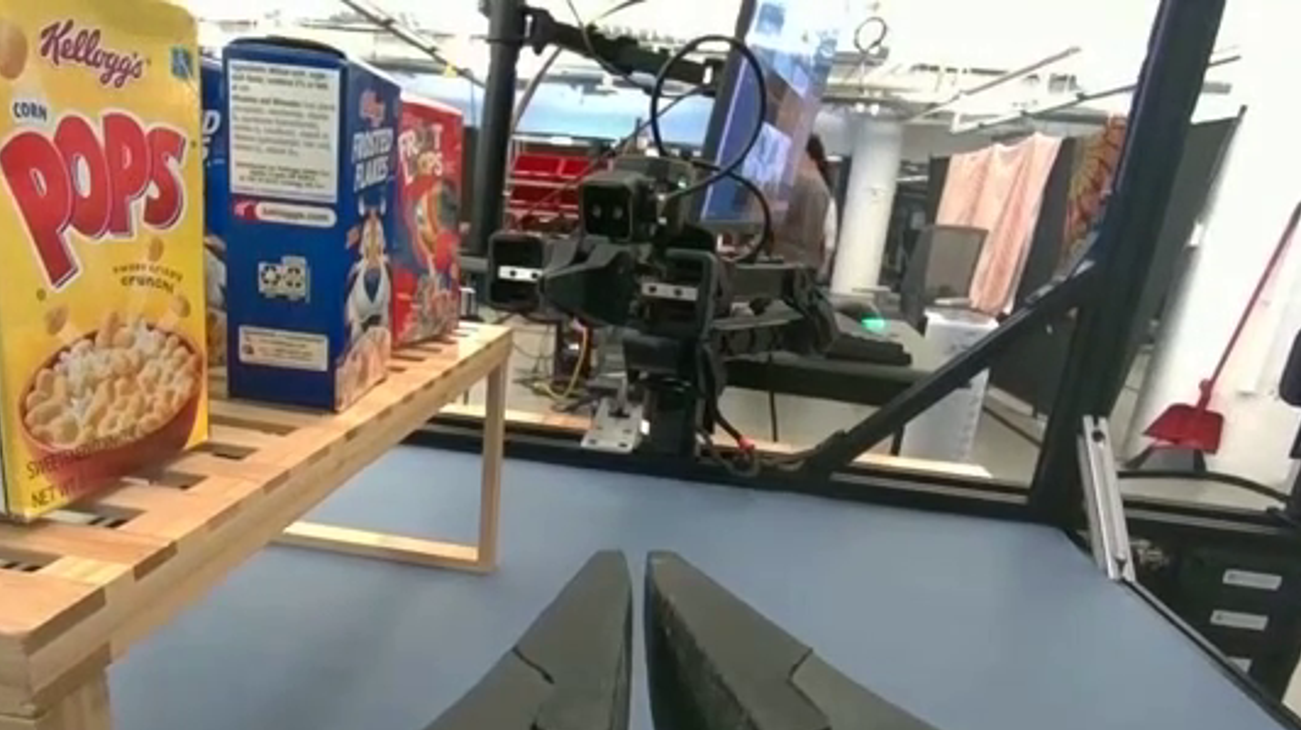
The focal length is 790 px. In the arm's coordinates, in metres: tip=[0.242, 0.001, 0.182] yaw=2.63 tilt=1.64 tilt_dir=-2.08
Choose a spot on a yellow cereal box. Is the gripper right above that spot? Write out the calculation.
Yellow cereal box: pixel (3, 111)
Where the gripper would land: below the image
Gap right in the image ≈ -0.127 m
Gap up in the image ≈ 0.065 m
Image right, in the arm's axes = (cos(yaw), sin(yaw)) = (cos(2.63), sin(2.63)) = (-0.872, 0.490)
Image up, in the arm's axes = (-sin(yaw), cos(yaw)) = (-0.490, -0.872)
Move = gap right × image right + gap up × image up = -0.127 × (-0.872, 0.490) + 0.065 × (-0.490, -0.872) = (0.079, -0.119) m
Goal = tip + move = (0.242, 0.001) + (0.079, -0.119) = (0.321, -0.118) m
Length of the move = √(0.079² + (-0.119)²) = 0.143 m
Lined up (within 0.02 m)? 0.143 ≥ 0.02, so no
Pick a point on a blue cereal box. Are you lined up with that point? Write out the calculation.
Blue cereal box: pixel (311, 108)
Where the gripper would land: below the image
Gap right in the image ≈ -0.101 m
Gap up in the image ≈ 0.173 m
Image right, in the arm's axes = (cos(yaw), sin(yaw)) = (cos(2.63), sin(2.63)) = (-0.872, 0.490)
Image up, in the arm's axes = (-sin(yaw), cos(yaw)) = (-0.490, -0.872)
Move = gap right × image right + gap up × image up = -0.101 × (-0.872, 0.490) + 0.173 × (-0.490, -0.872) = (0.003, -0.200) m
Goal = tip + move = (0.242, 0.001) + (0.003, -0.200) = (0.245, -0.199) m
Length of the move = √(0.003² + (-0.200)²) = 0.200 m
Lined up (within 0.02 m)? 0.200 ≥ 0.02, so no
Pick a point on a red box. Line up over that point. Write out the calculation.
Red box: pixel (425, 277)
Where the gripper would land: below the image
Gap right in the image ≈ -0.082 m
Gap up in the image ≈ 0.297 m
Image right, in the arm's axes = (cos(yaw), sin(yaw)) = (cos(2.63), sin(2.63)) = (-0.872, 0.490)
Image up, in the arm's axes = (-sin(yaw), cos(yaw)) = (-0.490, -0.872)
Move = gap right × image right + gap up × image up = -0.082 × (-0.872, 0.490) + 0.297 × (-0.490, -0.872) = (-0.074, -0.299) m
Goal = tip + move = (0.242, 0.001) + (-0.074, -0.299) = (0.168, -0.298) m
Length of the move = √((-0.074)² + (-0.299)²) = 0.308 m
Lined up already (within 0.02 m)? 0.308 ≥ 0.02, so no
